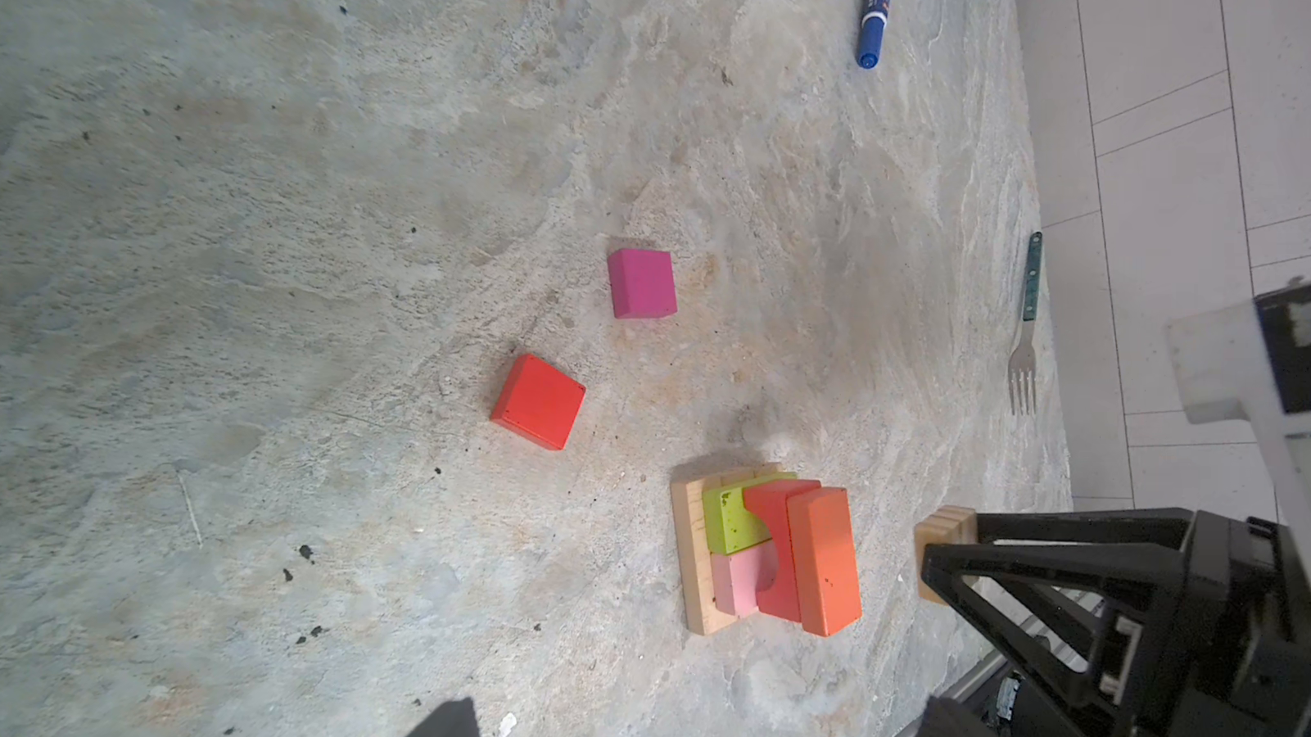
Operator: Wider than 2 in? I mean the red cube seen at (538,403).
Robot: No.
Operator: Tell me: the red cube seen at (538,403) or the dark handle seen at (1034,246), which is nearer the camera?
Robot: red cube
